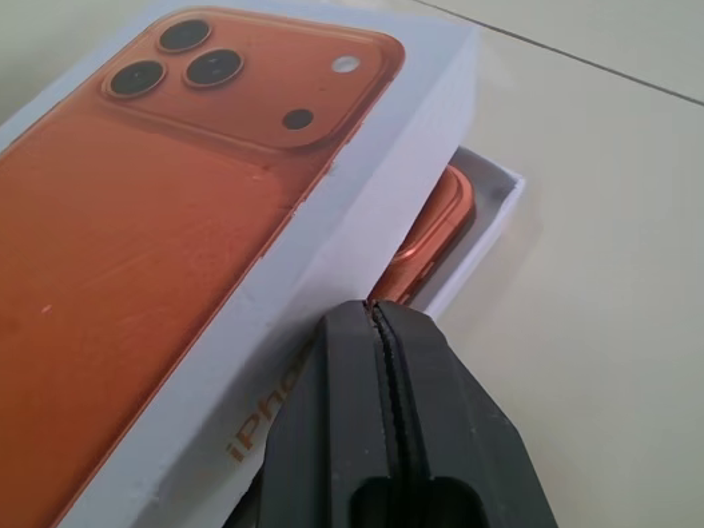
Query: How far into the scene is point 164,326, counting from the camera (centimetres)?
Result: Point 164,326 sits about 8.3 centimetres away.
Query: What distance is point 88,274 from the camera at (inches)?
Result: 3.6 inches.
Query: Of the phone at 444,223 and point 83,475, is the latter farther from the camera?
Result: nope
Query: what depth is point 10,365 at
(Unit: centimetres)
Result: The camera is 8.3 centimetres from point 10,365.
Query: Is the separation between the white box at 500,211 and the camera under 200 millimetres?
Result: yep
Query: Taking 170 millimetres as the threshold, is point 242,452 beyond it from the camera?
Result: nope
